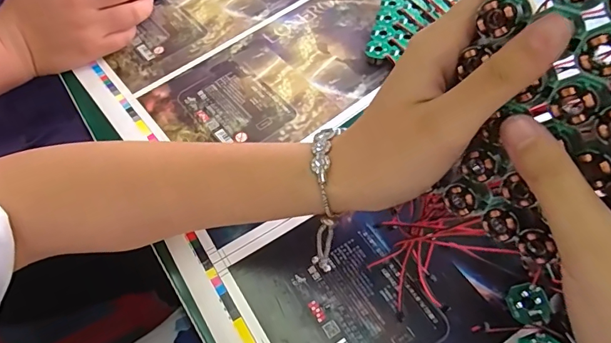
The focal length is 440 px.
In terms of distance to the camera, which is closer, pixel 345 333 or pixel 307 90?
pixel 345 333

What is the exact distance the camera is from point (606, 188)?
0.577 feet

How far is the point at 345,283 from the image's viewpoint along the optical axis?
10.68 inches

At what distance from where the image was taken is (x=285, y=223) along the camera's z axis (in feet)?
0.96

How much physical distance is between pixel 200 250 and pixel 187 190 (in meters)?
0.06

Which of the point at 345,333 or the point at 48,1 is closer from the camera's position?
the point at 345,333

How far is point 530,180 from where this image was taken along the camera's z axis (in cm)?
17.4

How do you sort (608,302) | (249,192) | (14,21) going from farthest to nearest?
(14,21) > (249,192) > (608,302)

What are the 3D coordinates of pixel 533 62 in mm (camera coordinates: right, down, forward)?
(83, -40, 165)

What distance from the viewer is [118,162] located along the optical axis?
259 mm

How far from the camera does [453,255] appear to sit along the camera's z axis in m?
0.28

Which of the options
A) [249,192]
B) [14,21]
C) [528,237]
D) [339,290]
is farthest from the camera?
[14,21]

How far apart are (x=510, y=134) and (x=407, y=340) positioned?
5.35 inches

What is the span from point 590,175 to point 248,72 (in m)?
0.26

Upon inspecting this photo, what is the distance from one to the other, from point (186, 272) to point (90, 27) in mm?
226

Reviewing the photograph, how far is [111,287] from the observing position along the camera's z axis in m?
0.56

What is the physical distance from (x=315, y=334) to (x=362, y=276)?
4.5cm

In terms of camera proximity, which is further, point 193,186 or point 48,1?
point 48,1

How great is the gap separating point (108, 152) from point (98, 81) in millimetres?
132

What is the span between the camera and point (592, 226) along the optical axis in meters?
0.16

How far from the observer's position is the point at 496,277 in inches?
10.75

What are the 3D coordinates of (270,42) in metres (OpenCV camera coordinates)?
(-0.032, -0.116, 0.385)

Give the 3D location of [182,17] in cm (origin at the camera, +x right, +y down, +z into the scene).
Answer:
(-11.8, -14.7, 40.6)
